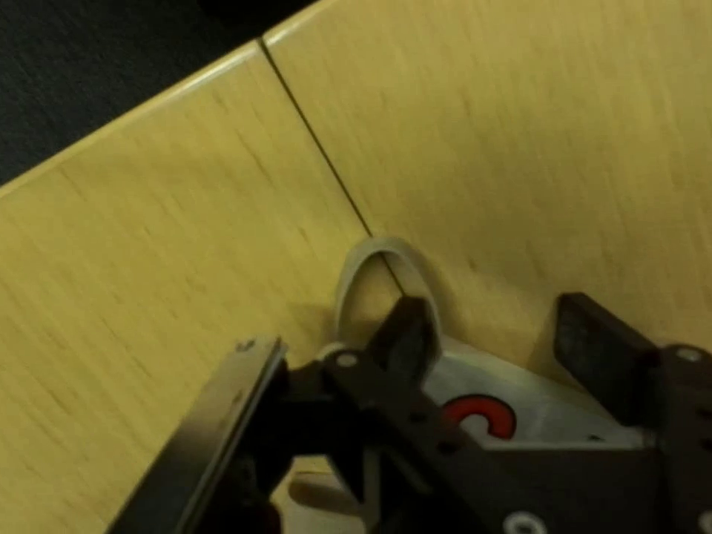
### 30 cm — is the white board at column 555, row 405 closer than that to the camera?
Yes.

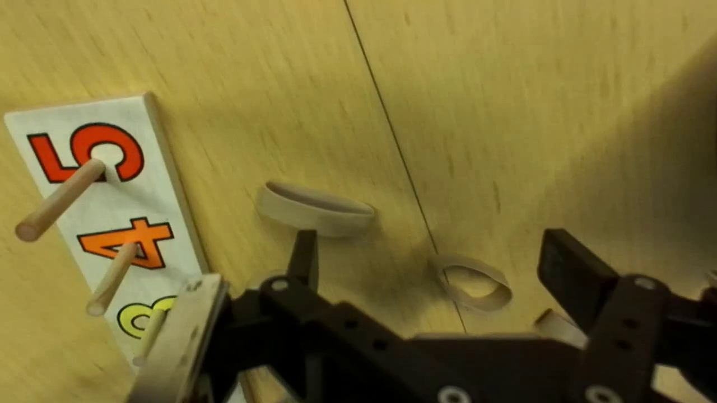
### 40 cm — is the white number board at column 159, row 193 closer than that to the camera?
Yes.

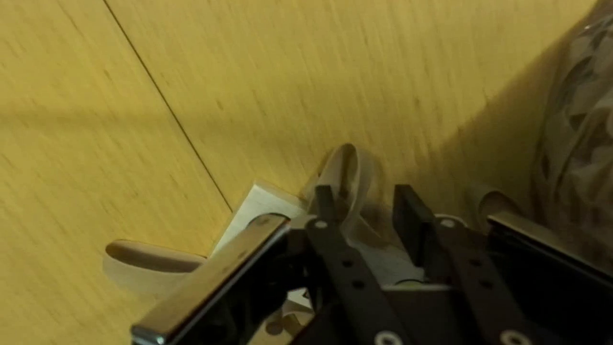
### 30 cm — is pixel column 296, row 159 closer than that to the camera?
Yes.

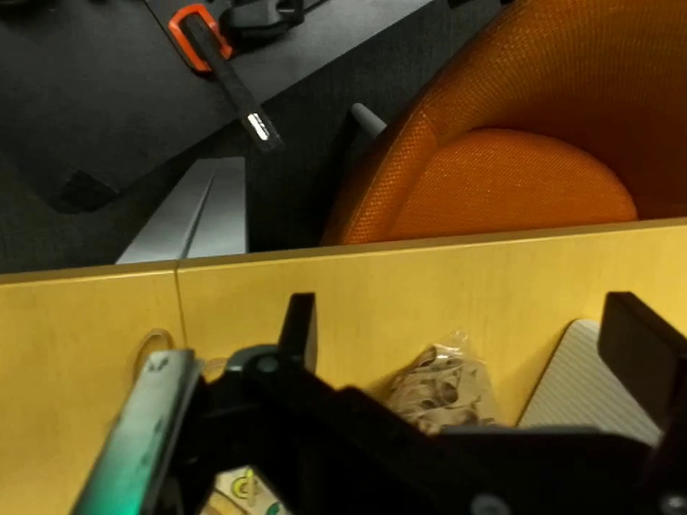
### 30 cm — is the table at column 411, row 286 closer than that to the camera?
No.

